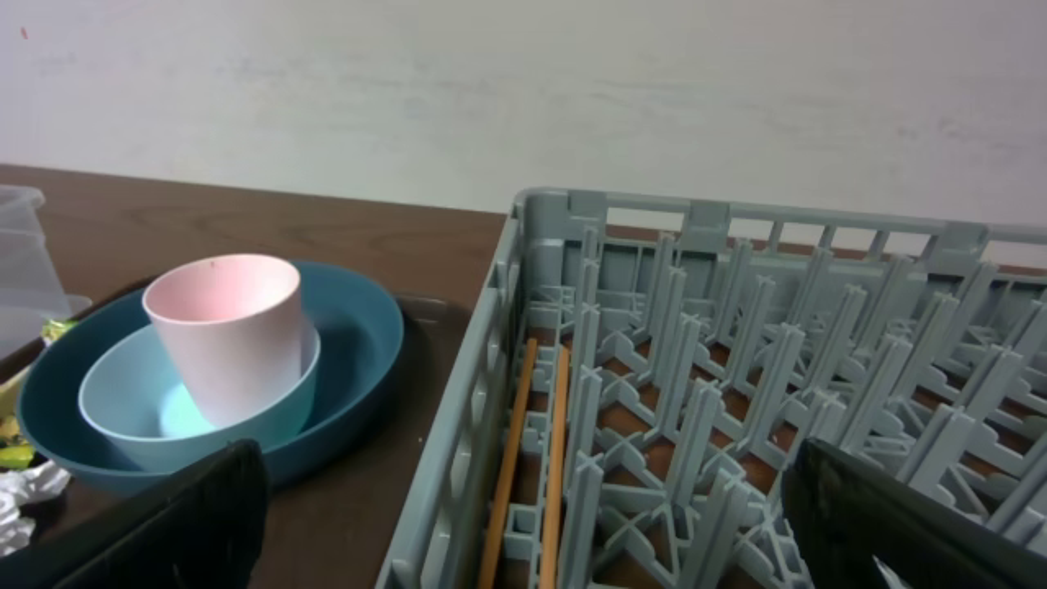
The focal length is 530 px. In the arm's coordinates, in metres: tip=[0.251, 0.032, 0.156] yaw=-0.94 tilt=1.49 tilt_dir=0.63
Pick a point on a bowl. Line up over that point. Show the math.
Bowl: pixel (139, 408)
Where the gripper would land: below the image
Error right in the image ≈ -0.210 m
Error up in the image ≈ 0.156 m
Image right, in the arm's axes = (cos(yaw), sin(yaw)) = (cos(-0.94), sin(-0.94)) = (0.590, -0.808)
Image up, in the arm's axes = (-sin(yaw), cos(yaw)) = (0.808, 0.590)
Move = error right · image right + error up · image up = -0.210 · (0.590, -0.808) + 0.156 · (0.808, 0.590) = (0.002, 0.262) m
Goal = tip + move = (0.251, 0.032) + (0.002, 0.262) = (0.253, 0.294) m
Length of the move = √(0.002² + 0.262²) = 0.262 m
Lined up to begin with (within 0.02 m)? 0.262 ≥ 0.02, so no
